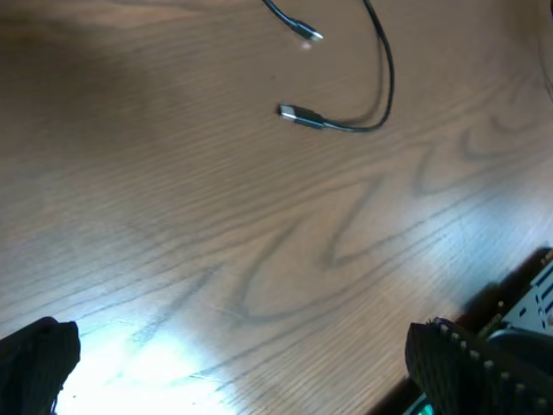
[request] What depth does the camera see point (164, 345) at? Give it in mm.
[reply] It's roughly 257 millimetres from the lens.
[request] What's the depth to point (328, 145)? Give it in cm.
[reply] That's 34 centimetres.
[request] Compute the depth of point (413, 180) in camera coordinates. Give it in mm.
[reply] I'd estimate 404 millimetres.
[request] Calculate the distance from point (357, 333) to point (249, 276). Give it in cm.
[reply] 13 centimetres
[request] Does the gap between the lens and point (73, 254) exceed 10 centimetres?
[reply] yes
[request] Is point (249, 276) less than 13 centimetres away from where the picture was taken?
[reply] no
